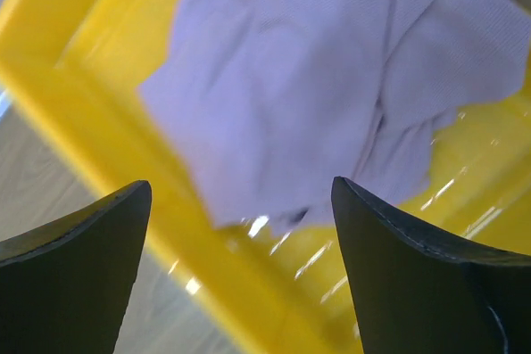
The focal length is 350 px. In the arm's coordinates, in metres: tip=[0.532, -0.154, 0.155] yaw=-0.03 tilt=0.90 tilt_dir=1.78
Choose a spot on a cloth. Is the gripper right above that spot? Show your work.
Cloth: pixel (331, 44)
Where the gripper would land: (282, 171)
Gap right in the picture ≈ 0.033 m
Gap up in the picture ≈ 0.077 m
Picture right, in the arm's axes = (cos(yaw), sin(yaw)) = (cos(-0.03), sin(-0.03)) = (1.000, -0.030)
Picture up, in the arm's axes = (-sin(yaw), cos(yaw)) = (0.030, 1.000)
Move = gap right × picture right + gap up × picture up = 0.033 × (1.000, -0.030) + 0.077 × (0.030, 1.000) = (0.035, 0.076) m
Goal = tip + move = (0.532, -0.154) + (0.035, 0.076) = (0.567, -0.078) m
Length of the move = √(0.035² + 0.076²) = 0.084 m
Lined up (within 0.02 m)? 0.084 ≥ 0.02, so no
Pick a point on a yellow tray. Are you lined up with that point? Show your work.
Yellow tray: pixel (77, 35)
Where the gripper would land: (282, 171)
Gap right in the picture ≈ -0.182 m
Gap up in the picture ≈ 0.114 m
Picture right, in the arm's axes = (cos(yaw), sin(yaw)) = (cos(-0.03), sin(-0.03)) = (1.000, -0.030)
Picture up, in the arm's axes = (-sin(yaw), cos(yaw)) = (0.030, 1.000)
Move = gap right × picture right + gap up × picture up = -0.182 × (1.000, -0.030) + 0.114 × (0.030, 1.000) = (-0.179, 0.119) m
Goal = tip + move = (0.532, -0.154) + (-0.179, 0.119) = (0.353, -0.035) m
Length of the move = √((-0.179)² + 0.119²) = 0.215 m
Lined up (within 0.02 m)? 0.215 ≥ 0.02, so no
